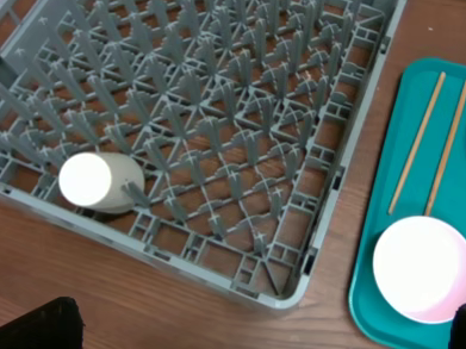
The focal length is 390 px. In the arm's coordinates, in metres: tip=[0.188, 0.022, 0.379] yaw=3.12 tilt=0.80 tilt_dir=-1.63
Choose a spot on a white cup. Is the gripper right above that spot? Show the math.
White cup: at (99, 182)
Spot straight below the gripper: (253, 323)
Offset right in the picture ≈ -0.165 m
Offset up in the picture ≈ 0.136 m
Picture right, in the arm's axes = (cos(yaw), sin(yaw)) = (cos(3.12), sin(3.12)) = (-1.000, 0.022)
Picture up, in the arm's axes = (-sin(yaw), cos(yaw)) = (-0.022, -1.000)
Move = offset right × picture right + offset up × picture up = -0.165 × (-1.000, 0.022) + 0.136 × (-0.022, -1.000) = (0.162, -0.140) m
Goal = tip + move = (0.188, 0.022) + (0.162, -0.140) = (0.350, -0.118) m
Length of the move = √(0.162² + (-0.140)²) = 0.214 m
Lined up (within 0.02 m)? 0.214 ≥ 0.02, so no
